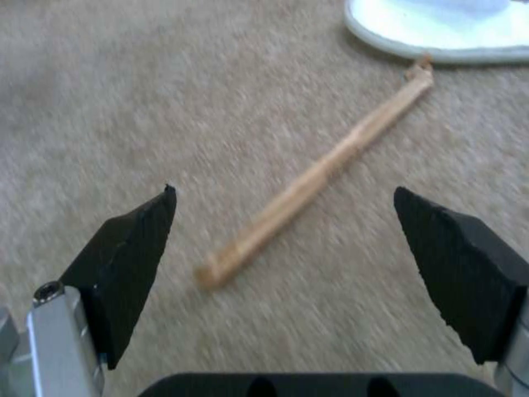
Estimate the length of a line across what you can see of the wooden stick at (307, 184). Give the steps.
Real size ≈ 24.3 cm
Opposite edges: (199, 285), (431, 70)
Size in pixels = √((431 − 199)² + (285 − 70)²) = 316 px
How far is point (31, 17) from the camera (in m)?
0.46
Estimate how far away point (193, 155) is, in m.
0.24
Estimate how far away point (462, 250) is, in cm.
8.3
